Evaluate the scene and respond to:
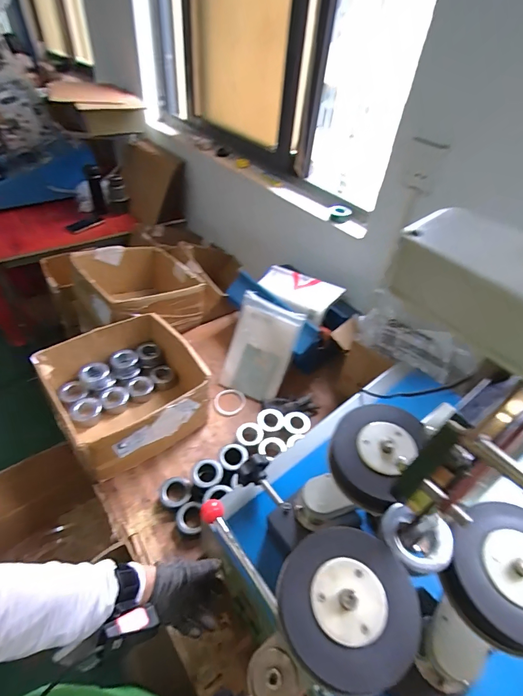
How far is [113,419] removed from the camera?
939 mm

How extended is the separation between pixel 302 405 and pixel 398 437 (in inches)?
21.27

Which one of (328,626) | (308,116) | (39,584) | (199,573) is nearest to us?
(328,626)

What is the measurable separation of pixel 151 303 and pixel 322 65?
992 millimetres

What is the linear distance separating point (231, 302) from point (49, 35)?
6.619 feet

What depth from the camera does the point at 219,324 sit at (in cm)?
125.1

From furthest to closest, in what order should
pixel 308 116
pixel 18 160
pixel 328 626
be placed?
1. pixel 18 160
2. pixel 308 116
3. pixel 328 626

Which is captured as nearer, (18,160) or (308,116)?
(308,116)

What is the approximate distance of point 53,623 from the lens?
0.382 meters

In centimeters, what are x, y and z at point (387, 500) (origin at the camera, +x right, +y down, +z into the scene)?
(14.8, 17.9, 41.9)

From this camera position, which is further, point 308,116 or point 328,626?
point 308,116

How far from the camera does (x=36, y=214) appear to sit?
152.2 cm

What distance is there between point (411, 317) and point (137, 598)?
0.787 m

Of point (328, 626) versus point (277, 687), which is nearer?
point (328, 626)

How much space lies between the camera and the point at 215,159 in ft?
4.593

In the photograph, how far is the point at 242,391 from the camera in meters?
1.044

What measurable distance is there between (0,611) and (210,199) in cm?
152.7

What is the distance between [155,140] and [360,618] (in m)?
1.773

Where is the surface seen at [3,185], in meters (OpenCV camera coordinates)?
(-1.083, -0.685, 1.504)

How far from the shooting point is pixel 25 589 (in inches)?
14.47

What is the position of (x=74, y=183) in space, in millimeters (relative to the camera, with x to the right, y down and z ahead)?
(-818, -721, 1567)

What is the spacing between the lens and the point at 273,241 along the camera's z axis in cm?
154.3

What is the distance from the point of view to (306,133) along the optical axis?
133.3 centimetres
